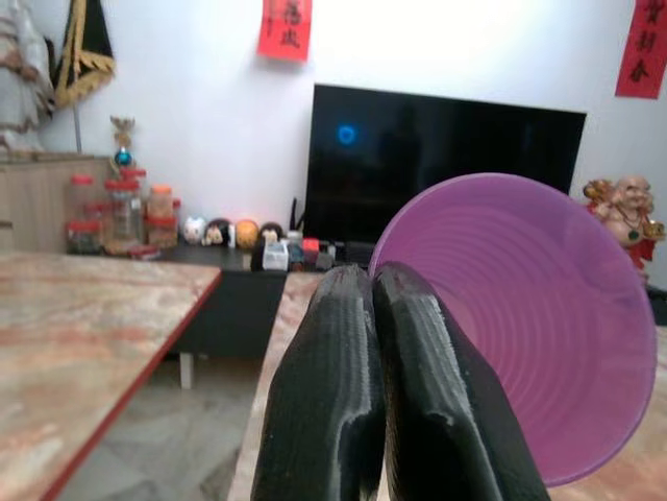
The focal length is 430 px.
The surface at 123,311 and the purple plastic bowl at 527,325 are 69.9 centimeters apart.
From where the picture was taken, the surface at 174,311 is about 71.8 centimeters away.
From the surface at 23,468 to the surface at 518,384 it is 43.4 centimeters.
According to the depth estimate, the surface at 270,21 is 162.6 centimeters from the camera.
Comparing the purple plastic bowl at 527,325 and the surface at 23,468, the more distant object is the surface at 23,468.
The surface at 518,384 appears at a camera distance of 13.5 centimeters.
